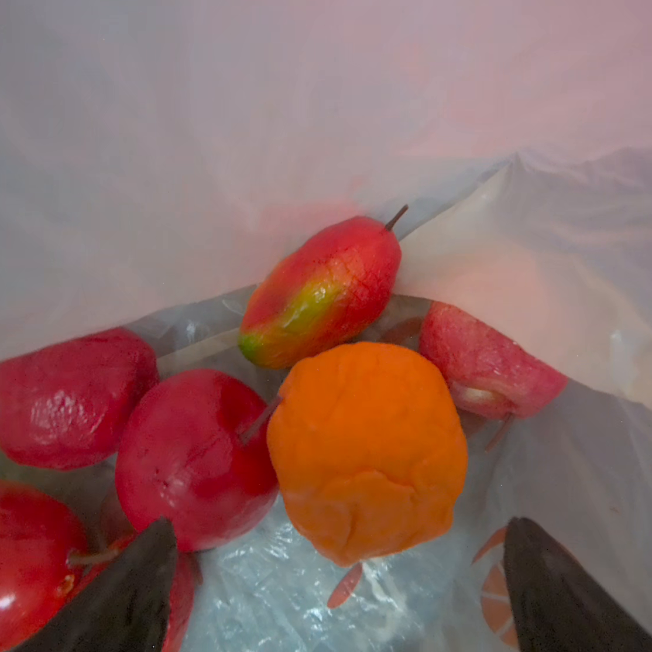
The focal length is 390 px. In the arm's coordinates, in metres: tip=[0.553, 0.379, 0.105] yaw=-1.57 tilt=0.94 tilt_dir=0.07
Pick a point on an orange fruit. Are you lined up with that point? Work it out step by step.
Orange fruit: pixel (337, 421)
Where the gripper would land if it went straight down: (358, 532)
Error right in the picture ≈ -0.002 m
Error up in the picture ≈ 0.029 m
Picture right, in the arm's axes = (cos(yaw), sin(yaw)) = (cos(-1.57), sin(-1.57)) = (0.001, -1.000)
Picture up, in the arm's axes = (-sin(yaw), cos(yaw)) = (1.000, 0.001)
Move = error right × picture right + error up × picture up = -0.002 × (0.001, -1.000) + 0.029 × (1.000, 0.001) = (0.029, 0.002) m
New position = tip + move = (0.553, 0.379) + (0.029, 0.002) = (0.582, 0.381) m
Distance to move = √(0.029² + 0.002²) = 0.029 m
Lined up (within 0.02 m)? 0.029 ≥ 0.02, so no
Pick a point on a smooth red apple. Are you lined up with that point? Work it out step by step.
Smooth red apple: pixel (501, 384)
Where the gripper would land if it went straight down: (358, 532)
Error right in the picture ≈ 0.063 m
Error up in the picture ≈ 0.052 m
Picture right, in the arm's axes = (cos(yaw), sin(yaw)) = (cos(-1.57), sin(-1.57)) = (0.001, -1.000)
Picture up, in the arm's axes = (-sin(yaw), cos(yaw)) = (1.000, 0.001)
Move = error right × picture right + error up × picture up = 0.063 × (0.001, -1.000) + 0.052 × (1.000, 0.001) = (0.052, -0.063) m
New position = tip + move = (0.553, 0.379) + (0.052, -0.063) = (0.605, 0.316) m
Distance to move = √(0.052² + (-0.063)²) = 0.082 m
Lined up (within 0.02 m)? 0.082 ≥ 0.02, so no
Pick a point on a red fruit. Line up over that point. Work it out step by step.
Red fruit: pixel (64, 394)
Where the gripper would land if it went straight down: (358, 532)
Error right in the picture ≈ -0.113 m
Error up in the picture ≈ 0.044 m
Picture right, in the arm's axes = (cos(yaw), sin(yaw)) = (cos(-1.57), sin(-1.57)) = (0.001, -1.000)
Picture up, in the arm's axes = (-sin(yaw), cos(yaw)) = (1.000, 0.001)
Move = error right × picture right + error up × picture up = -0.113 × (0.001, -1.000) + 0.044 × (1.000, 0.001) = (0.044, 0.113) m
New position = tip + move = (0.553, 0.379) + (0.044, 0.113) = (0.597, 0.492) m
Distance to move = √(0.044² + 0.113²) = 0.121 m
Already lined up (within 0.02 m)? 0.121 ≥ 0.02, so no
